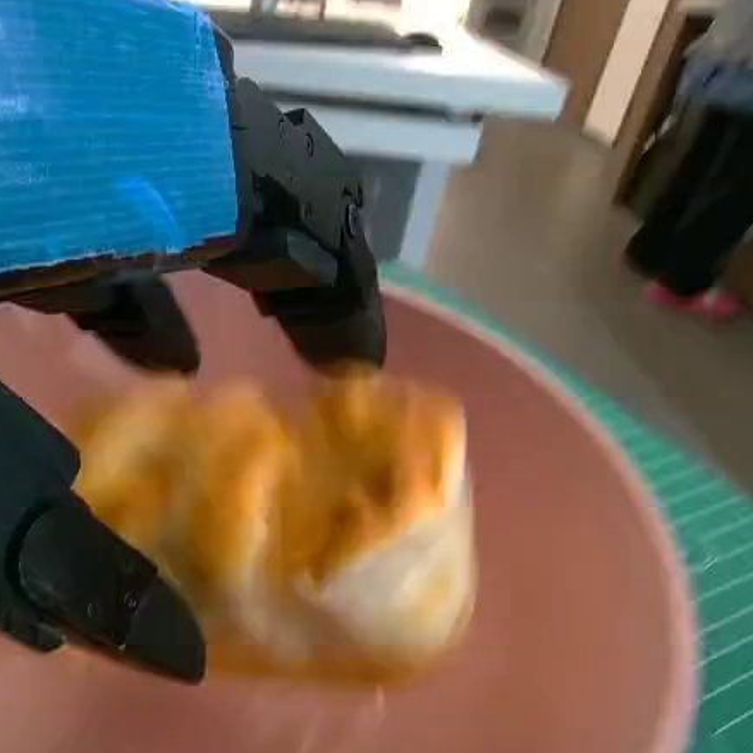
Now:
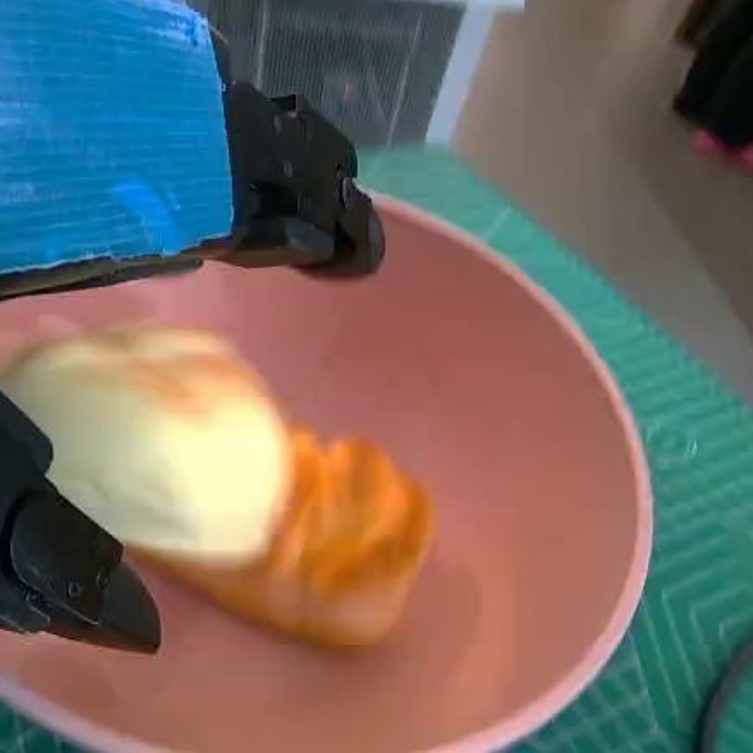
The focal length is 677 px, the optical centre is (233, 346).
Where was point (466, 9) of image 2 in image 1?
[421, 165]
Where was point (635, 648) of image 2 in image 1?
out of view
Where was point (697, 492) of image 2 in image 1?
[725, 609]
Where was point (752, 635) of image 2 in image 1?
out of view
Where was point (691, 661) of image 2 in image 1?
out of view
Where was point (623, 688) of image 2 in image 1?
out of view
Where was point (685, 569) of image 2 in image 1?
[732, 705]
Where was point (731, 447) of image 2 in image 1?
[752, 558]
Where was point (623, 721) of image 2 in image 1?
out of view
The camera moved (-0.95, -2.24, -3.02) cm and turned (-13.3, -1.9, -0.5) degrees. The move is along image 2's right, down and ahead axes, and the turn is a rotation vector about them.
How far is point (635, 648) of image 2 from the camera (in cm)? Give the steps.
In image 1: out of view, so can't triangulate
Depth ≈ 23.1 cm
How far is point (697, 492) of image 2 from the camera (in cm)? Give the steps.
In image 1: (725, 609)
Lens distortion: small
Corrected for the turn = (725, 609) rotated by (13.3, 1.9, 0.5) degrees = (727, 448)
Disparity in y = 448 − 492 = -44 px
Pixels from centre = 448 − 346 = 102 px
Depth = (focal length × move down − pixels from centre × move ahead) / disparity = (677 × (-2.24) − 102 × (-3.02)) / (-44) = (-1516.48 − (-308.04)) / (-44) = -1208.44 / (-44) = 27.5 cm
